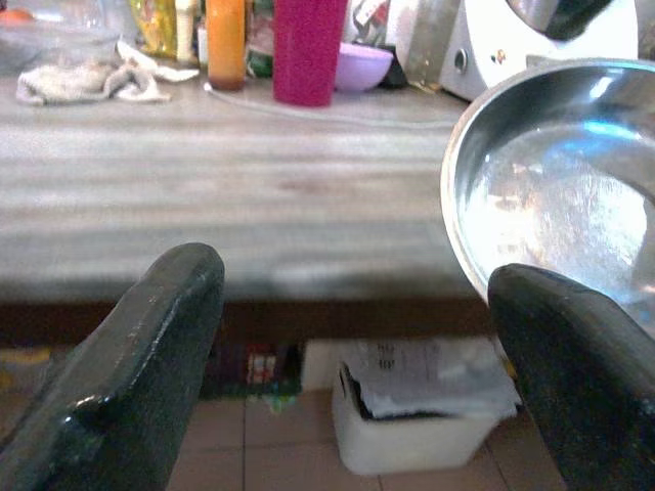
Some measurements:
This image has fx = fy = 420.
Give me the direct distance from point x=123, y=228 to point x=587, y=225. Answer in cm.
Approximately 23.9 centimeters

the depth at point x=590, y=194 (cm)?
Approximately 19.0 centimeters

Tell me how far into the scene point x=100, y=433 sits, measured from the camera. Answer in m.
Approximately 0.054 meters

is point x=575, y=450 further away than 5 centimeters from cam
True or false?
True

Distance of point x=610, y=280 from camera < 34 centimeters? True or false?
True

